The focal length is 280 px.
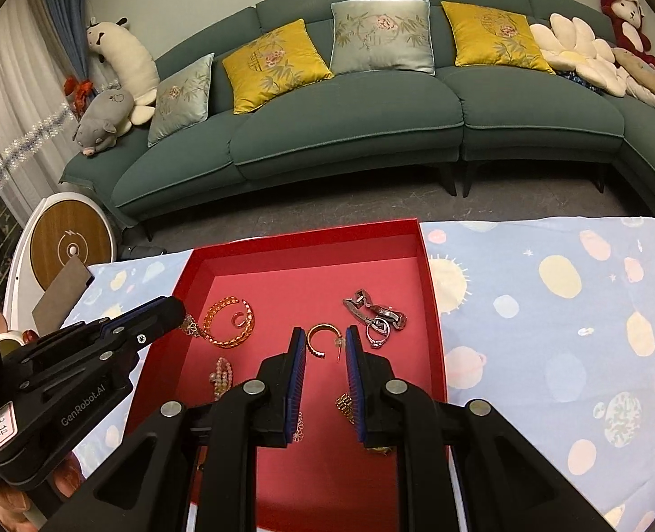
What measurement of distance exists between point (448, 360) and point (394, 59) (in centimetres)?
104.6

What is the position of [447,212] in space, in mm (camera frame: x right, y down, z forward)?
(394, -175, 833)

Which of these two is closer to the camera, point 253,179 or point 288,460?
point 288,460

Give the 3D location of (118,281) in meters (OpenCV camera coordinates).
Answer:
(-0.366, 0.029, 0.382)

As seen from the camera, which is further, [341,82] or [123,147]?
[123,147]

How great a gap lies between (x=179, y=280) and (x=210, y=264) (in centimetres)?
5.0

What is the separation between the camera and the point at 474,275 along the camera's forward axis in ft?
0.746

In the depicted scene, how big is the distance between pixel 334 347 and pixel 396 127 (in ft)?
2.082

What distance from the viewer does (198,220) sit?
1226 mm

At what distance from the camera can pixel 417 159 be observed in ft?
2.448

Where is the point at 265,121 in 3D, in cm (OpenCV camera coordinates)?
(-19.6, -45.7, 77.2)

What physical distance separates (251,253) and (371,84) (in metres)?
0.761

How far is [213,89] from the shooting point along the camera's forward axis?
3.421 ft

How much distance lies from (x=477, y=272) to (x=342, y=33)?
1.114 m

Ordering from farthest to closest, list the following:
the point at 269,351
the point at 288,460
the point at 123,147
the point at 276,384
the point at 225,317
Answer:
the point at 123,147, the point at 225,317, the point at 269,351, the point at 288,460, the point at 276,384

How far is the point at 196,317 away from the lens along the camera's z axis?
27.4 centimetres

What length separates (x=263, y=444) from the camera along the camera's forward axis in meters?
0.065

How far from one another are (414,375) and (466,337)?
5.1cm

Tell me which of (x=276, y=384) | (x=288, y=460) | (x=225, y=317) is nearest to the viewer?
(x=276, y=384)

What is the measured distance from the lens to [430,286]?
18.4cm

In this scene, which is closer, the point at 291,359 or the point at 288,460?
the point at 291,359

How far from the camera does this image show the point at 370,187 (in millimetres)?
1018

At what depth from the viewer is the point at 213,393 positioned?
21.5 cm
